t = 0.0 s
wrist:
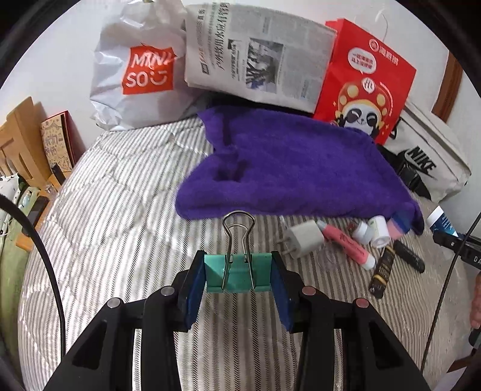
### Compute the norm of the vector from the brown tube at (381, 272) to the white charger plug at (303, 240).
Roughly 116 millimeters

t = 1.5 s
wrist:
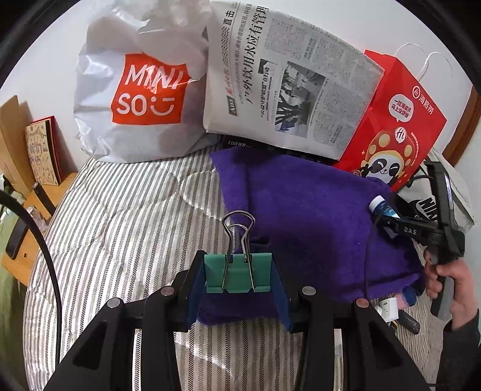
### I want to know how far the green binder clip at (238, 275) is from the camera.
Roughly 110 millimeters

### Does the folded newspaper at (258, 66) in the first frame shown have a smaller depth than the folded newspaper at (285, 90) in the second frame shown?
Nope

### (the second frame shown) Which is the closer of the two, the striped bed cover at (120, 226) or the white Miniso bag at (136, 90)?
The white Miniso bag

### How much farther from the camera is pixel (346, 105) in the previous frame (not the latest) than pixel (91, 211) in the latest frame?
113 millimeters

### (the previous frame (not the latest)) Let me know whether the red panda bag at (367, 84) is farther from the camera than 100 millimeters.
Yep

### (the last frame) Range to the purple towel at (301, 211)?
Roughly 244 millimeters

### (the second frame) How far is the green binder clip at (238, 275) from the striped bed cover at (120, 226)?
Roughly 150 millimeters

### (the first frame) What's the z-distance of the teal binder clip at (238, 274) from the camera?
Roughly 109 millimeters

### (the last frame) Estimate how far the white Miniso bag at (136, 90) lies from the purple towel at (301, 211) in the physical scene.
Roughly 253 millimeters

